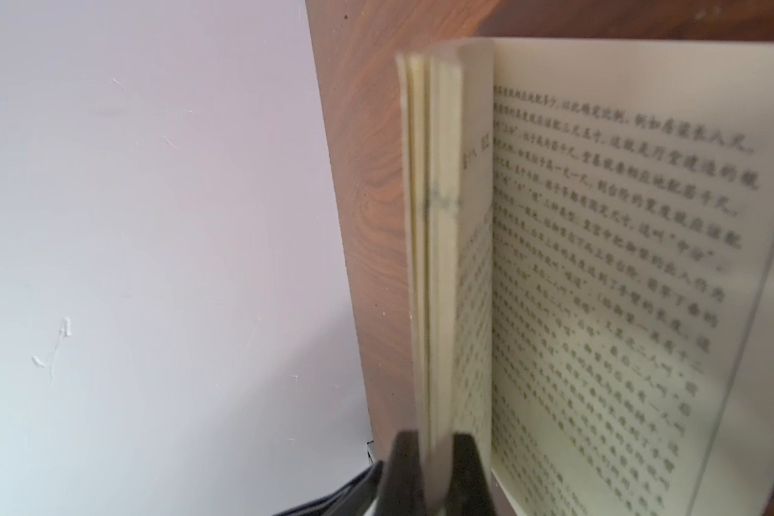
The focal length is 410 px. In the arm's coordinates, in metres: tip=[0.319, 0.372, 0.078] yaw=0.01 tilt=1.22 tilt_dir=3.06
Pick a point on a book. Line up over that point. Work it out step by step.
Book: pixel (653, 195)
Spot straight below the gripper: (631, 380)
Error right in the image ≈ -0.005 m, after correcting for the viewing angle (in raw pixels, the point is right of the landing spot)
Error up in the image ≈ 0.049 m
Image right, in the arm's axes = (cos(yaw), sin(yaw)) = (cos(0.01), sin(0.01)) = (1.000, 0.010)
Image up, in the arm's axes = (-sin(yaw), cos(yaw)) = (-0.010, 1.000)
Move = error right * image right + error up * image up = -0.005 * (1.000, 0.010) + 0.049 * (-0.010, 1.000) = (-0.005, 0.049) m
Goal = tip + move = (0.319, 0.372) + (-0.005, 0.049) = (0.314, 0.421) m
Length of the move = sqrt((-0.005)^2 + 0.049^2) = 0.049 m
Already lined up (within 0.02 m)? 0.049 >= 0.02, so no
